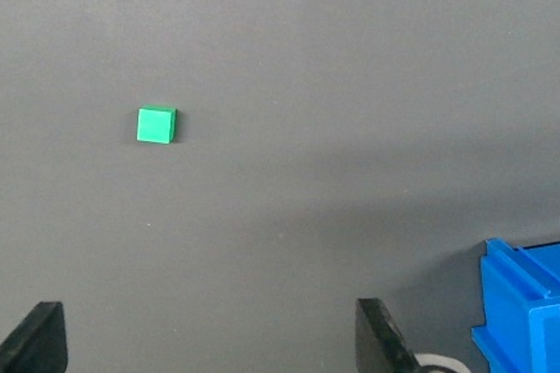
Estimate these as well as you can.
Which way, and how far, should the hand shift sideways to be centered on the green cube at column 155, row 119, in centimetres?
Estimate: 9.0 centimetres left.
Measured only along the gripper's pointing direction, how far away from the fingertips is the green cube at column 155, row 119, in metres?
Around 0.406 metres forward.
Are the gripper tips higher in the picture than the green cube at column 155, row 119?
No.
